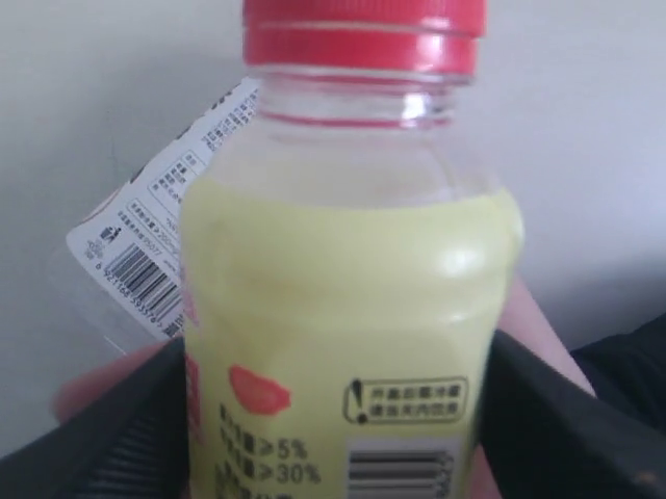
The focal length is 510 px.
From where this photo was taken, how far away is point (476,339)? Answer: 8.8 cm
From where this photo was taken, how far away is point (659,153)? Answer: 27.0 cm
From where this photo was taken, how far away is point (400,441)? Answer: 8.5 cm
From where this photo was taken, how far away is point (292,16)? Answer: 8.2 cm
